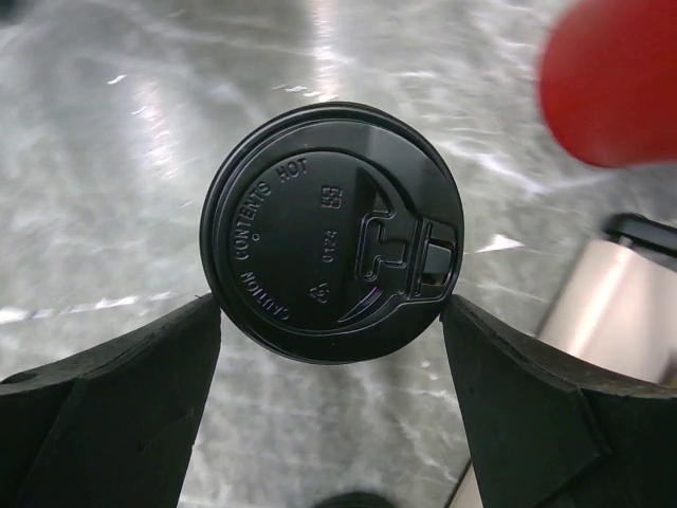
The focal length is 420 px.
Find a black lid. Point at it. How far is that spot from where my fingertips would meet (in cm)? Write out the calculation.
Where the fingertips would meet: at (331, 303), depth ≈ 14.9 cm
Black lid: at (332, 224), depth ≈ 13.2 cm
Ahead = object depth − fingertip depth = 13.2 − 14.9 = -1.7 cm
Right of the fingertips ≈ 0.1 cm
Down from the fingertips ≈ -2.7 cm
Total distance = √(ahead² + right² + down²) = √((-1.7)² + 0.1² + (-2.7)²) = 3.2 cm
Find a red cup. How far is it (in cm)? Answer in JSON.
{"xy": [607, 79], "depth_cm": 19.5}
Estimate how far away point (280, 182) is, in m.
0.128
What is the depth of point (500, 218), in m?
0.259
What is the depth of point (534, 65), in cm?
24.7
